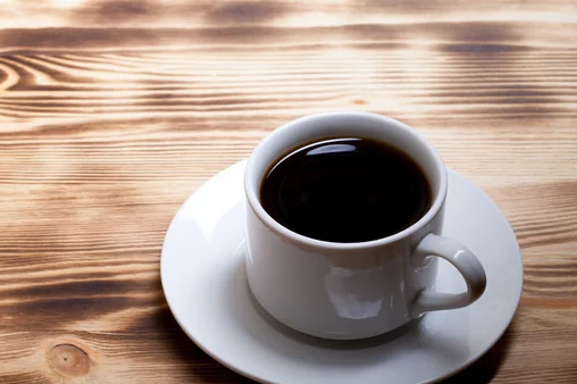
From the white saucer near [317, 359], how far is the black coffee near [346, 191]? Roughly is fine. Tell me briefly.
Roughly 0.07 meters in a straight line.
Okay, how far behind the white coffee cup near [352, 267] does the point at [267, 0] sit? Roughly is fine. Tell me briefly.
I'd say 0.23 meters.
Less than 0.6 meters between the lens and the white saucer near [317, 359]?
Yes.
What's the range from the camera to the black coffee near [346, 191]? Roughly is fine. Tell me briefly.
0.50 meters.
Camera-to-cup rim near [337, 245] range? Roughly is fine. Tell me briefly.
The cup rim near [337, 245] sits about 0.45 meters away.
